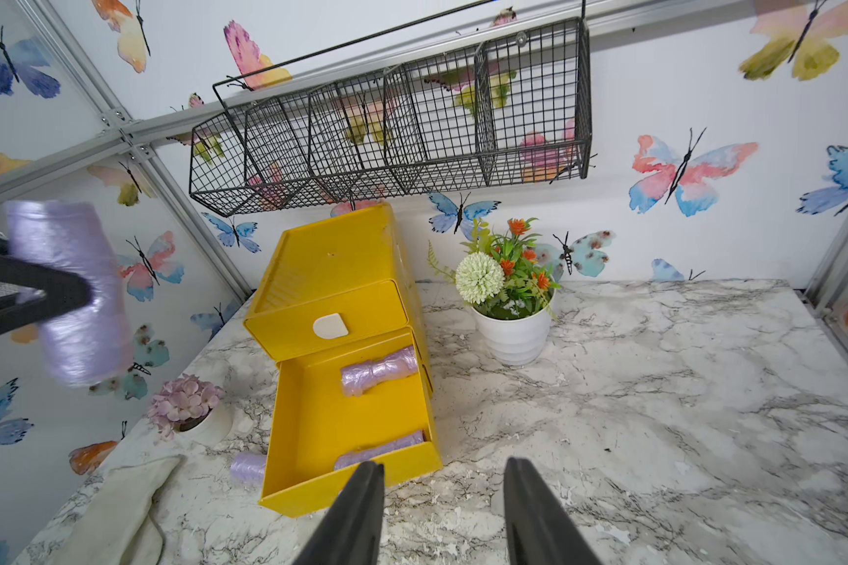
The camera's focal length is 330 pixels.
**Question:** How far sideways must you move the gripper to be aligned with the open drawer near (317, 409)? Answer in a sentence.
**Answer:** It's 163 millimetres to the left.

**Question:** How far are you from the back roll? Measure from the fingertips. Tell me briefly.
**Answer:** Estimated at 354 millimetres.

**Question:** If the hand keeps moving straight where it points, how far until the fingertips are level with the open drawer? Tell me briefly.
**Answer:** Around 274 millimetres forward.

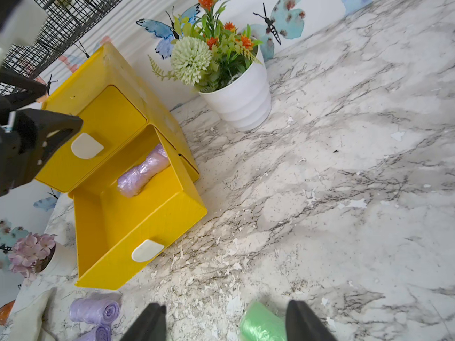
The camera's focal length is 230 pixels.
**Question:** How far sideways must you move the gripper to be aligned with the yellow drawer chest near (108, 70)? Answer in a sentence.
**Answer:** It's 169 millimetres to the left.

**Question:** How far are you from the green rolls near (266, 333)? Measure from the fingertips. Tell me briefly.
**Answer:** Estimated at 198 millimetres.

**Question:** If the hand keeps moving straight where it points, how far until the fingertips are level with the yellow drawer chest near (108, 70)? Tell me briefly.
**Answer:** Around 316 millimetres forward.

